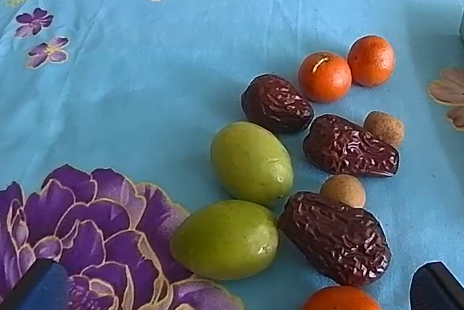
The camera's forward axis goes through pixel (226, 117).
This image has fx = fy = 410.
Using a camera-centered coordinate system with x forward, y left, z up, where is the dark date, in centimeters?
17.7, -4.6, -4.3
